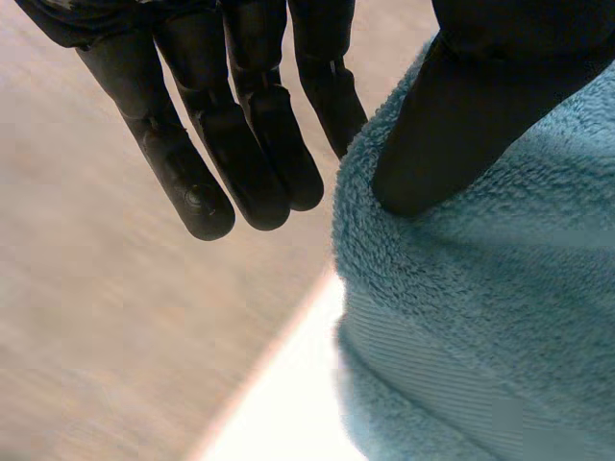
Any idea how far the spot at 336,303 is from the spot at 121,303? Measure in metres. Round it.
0.28 metres.
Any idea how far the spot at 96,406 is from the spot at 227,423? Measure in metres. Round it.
0.17 metres.
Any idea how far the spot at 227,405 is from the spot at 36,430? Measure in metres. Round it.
0.23 metres.
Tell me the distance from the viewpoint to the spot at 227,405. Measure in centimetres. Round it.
53 centimetres.
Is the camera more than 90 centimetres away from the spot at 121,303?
No.
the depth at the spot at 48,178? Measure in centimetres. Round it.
47 centimetres.
